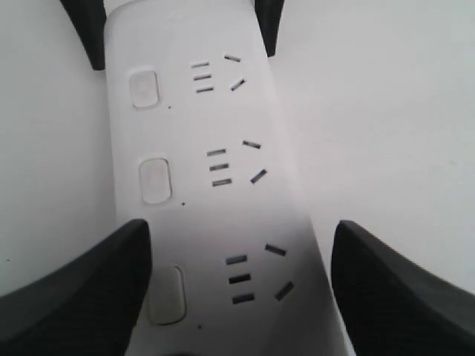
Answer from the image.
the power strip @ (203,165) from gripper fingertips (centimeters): 4.3
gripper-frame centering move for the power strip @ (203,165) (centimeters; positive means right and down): (-1.4, -2.2)
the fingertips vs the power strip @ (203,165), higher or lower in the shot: lower
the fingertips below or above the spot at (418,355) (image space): above
